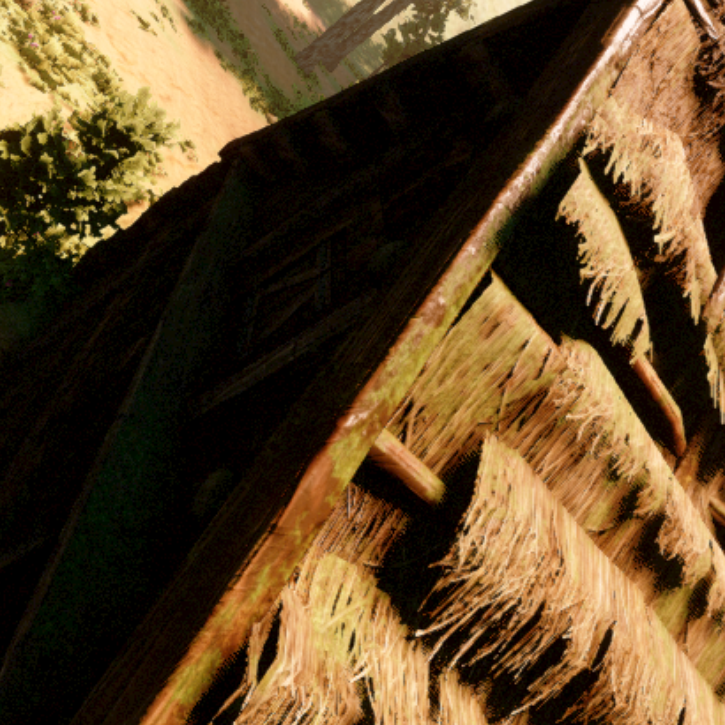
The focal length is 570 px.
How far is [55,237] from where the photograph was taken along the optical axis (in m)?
8.49

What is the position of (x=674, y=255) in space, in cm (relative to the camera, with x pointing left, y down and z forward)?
(-157, -55, 286)

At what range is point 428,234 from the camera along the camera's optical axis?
2.36 metres

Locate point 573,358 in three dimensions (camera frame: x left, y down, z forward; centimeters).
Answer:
(-88, -3, 242)

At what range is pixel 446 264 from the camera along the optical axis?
213cm

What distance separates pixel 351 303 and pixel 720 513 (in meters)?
2.62

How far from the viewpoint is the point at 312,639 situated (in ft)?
6.06

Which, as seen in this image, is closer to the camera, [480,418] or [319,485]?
[319,485]

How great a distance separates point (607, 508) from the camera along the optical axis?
2.73 m

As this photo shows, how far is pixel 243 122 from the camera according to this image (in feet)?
57.8

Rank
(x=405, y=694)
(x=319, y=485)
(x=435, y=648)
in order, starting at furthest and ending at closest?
(x=435, y=648) > (x=405, y=694) > (x=319, y=485)

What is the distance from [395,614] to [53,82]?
32.4ft

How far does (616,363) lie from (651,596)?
4.09ft

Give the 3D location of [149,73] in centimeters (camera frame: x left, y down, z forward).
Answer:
(494, -671, 1218)

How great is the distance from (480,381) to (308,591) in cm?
98

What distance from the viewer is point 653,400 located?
118 inches

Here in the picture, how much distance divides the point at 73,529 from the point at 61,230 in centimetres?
717

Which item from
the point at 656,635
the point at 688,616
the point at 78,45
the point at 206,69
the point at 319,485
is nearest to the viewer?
the point at 319,485

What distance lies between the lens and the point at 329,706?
1.78 m

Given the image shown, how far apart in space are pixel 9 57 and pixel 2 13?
3.48 ft

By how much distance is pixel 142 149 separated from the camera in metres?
5.94

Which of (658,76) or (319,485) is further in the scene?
(658,76)
